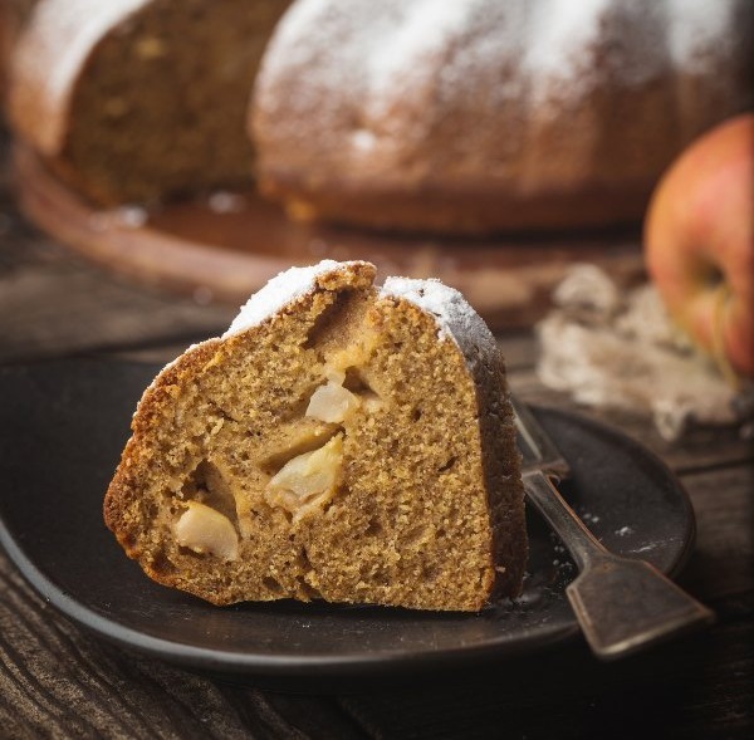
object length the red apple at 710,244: 73 mm.
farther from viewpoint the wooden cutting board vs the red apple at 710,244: The wooden cutting board.
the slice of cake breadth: 83 mm.
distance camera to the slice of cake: 395 mm.
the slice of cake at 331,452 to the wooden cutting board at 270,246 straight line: 290 mm.
